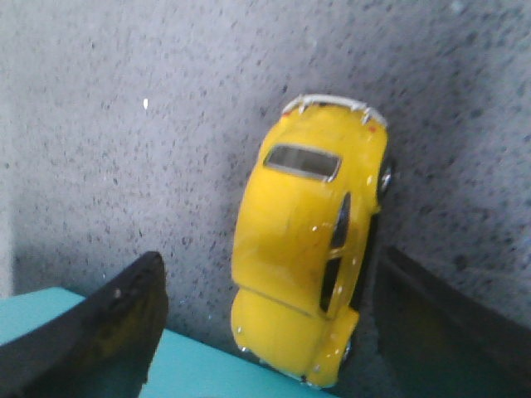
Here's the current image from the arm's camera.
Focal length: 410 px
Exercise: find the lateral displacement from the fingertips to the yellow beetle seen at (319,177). 1.8 centimeters to the right.
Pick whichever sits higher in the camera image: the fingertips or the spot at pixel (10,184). The spot at pixel (10,184).
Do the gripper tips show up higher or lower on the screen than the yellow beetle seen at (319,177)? Lower.
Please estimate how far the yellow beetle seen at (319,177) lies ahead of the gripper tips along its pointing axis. Approximately 2.5 centimeters.
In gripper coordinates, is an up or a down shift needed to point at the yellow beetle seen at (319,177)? Up.
